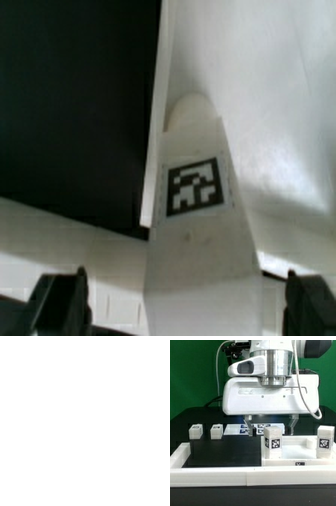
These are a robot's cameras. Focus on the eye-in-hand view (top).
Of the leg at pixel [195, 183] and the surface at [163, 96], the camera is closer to the leg at pixel [195, 183].
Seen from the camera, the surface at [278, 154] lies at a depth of 14.9 cm.
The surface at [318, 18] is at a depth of 12.8 cm.
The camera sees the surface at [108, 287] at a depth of 14.9 cm.
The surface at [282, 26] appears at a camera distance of 12.9 cm.
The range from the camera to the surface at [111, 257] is 15.8 cm.
